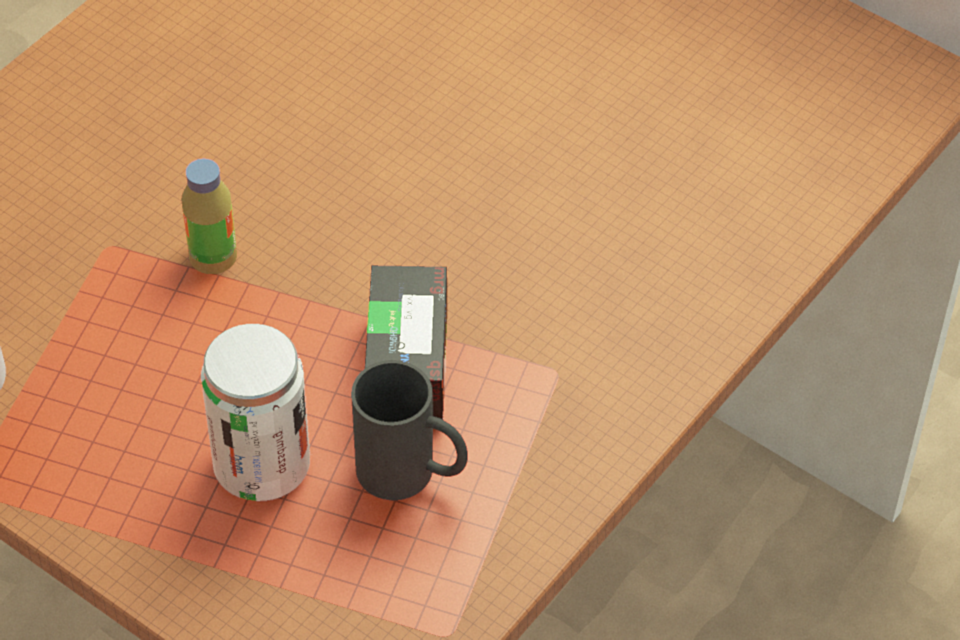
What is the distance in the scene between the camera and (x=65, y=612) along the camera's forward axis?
2.921 m

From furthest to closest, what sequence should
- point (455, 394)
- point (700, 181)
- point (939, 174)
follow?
point (939, 174) > point (700, 181) > point (455, 394)

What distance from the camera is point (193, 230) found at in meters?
2.182

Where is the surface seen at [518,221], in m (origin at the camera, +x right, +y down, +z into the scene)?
(0.036, -0.093, 2.269)

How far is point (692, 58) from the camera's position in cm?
240.2

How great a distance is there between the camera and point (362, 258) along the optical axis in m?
2.239

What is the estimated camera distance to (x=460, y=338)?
2182 mm

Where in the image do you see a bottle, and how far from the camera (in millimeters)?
[208,219], 2165 millimeters

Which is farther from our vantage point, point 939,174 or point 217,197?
point 939,174

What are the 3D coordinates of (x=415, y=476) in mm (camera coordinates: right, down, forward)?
(-55, 133, 2054)

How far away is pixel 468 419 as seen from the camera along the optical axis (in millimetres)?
2126

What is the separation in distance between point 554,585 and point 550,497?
8.5cm

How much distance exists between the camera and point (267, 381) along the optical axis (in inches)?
77.26

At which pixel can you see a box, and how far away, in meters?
(410, 322), 2.102 meters

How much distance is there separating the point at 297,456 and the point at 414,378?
12.0 centimetres

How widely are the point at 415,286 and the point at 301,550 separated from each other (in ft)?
0.848

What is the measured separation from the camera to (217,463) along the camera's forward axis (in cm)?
205.0

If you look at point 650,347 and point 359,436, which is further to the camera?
point 650,347

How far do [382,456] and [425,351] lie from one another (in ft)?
0.366
